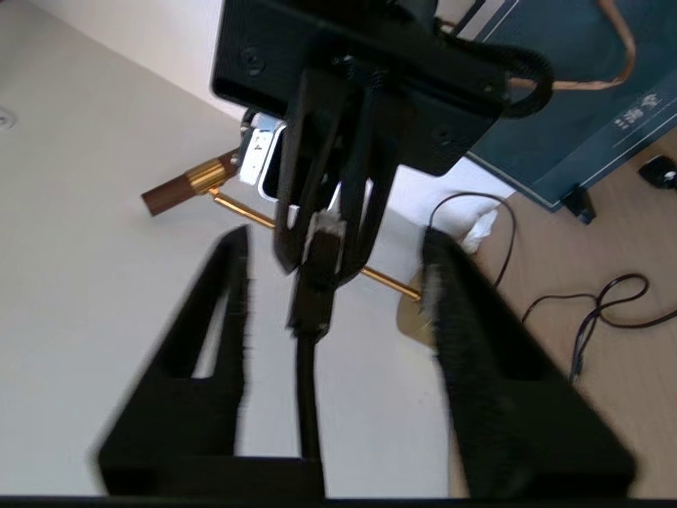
<question>How far from the camera would you say the spot at pixel (x=16, y=106) is (inches)? Leave out the unit.</question>
<answer>24.8</answer>
<question>Give me the range from the camera to the spot at pixel (x=4, y=222). Use inches. Leave out the unit.</question>
<answer>20.6</answer>
<question>I'm wondering how far the spot at pixel (x=178, y=148) is from the spot at pixel (x=606, y=36). Use inches. Leave out the unit.</question>
<answer>23.0</answer>
<question>Distance between the spot at pixel (x=75, y=240) and the spot at pixel (x=4, y=222) please
Use inches. Leave out the unit.</question>
<answer>3.3</answer>
<question>Depth estimate for the spot at pixel (x=70, y=105), please. Use inches. Leave out the unit.</question>
<answer>26.7</answer>
<question>Which is closer to the camera if you compare the spot at pixel (x=22, y=456) and the spot at pixel (x=606, y=36)?</question>
<answer>spot at pixel (x=22, y=456)</answer>
<question>Distance from the spot at pixel (x=22, y=456) to the spot at pixel (x=70, y=105) (inches)? Leave out the unit.</question>
<answer>20.4</answer>
